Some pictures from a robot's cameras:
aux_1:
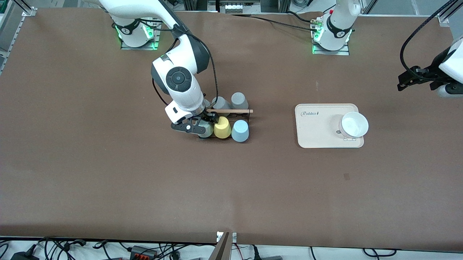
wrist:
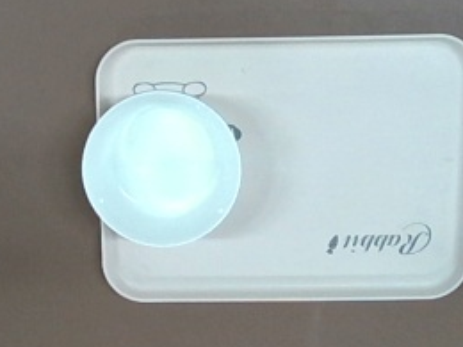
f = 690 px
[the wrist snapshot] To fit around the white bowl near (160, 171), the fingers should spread 12 cm.
